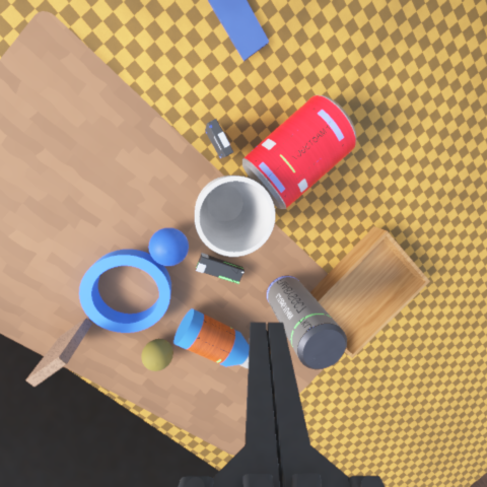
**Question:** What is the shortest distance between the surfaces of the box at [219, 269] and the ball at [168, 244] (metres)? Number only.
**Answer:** 0.019

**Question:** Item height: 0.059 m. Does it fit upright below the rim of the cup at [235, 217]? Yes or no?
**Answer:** Yes.

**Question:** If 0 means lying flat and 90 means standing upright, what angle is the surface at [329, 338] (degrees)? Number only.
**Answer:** 0

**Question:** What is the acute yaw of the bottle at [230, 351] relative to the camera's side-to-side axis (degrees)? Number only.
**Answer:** 34

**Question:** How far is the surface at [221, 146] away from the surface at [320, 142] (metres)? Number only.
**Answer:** 0.099

